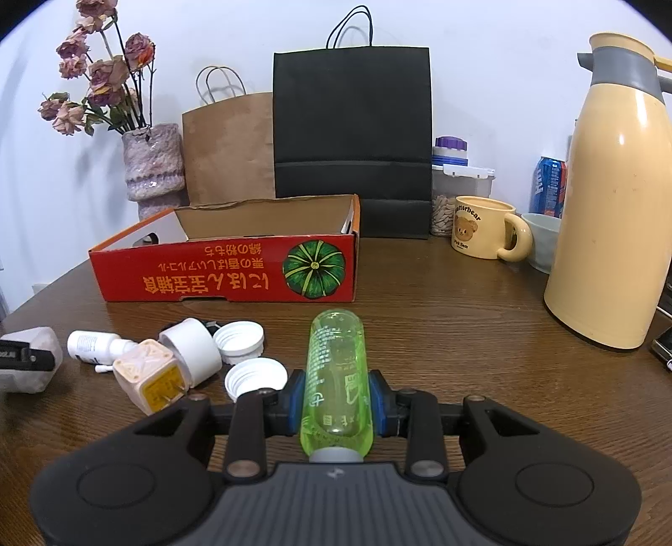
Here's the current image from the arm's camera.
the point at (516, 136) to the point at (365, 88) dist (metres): 0.327
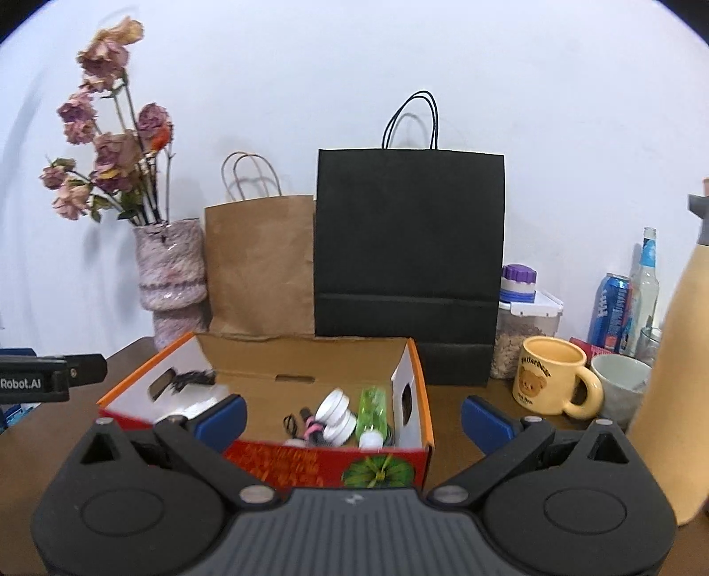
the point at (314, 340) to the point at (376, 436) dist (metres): 0.190
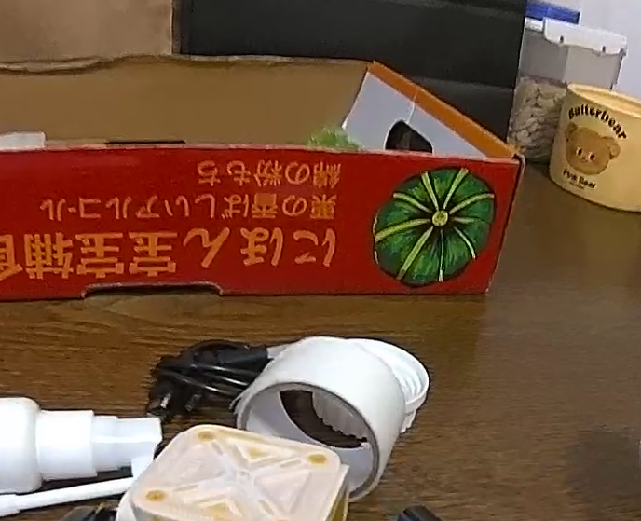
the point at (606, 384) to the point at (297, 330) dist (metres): 0.136
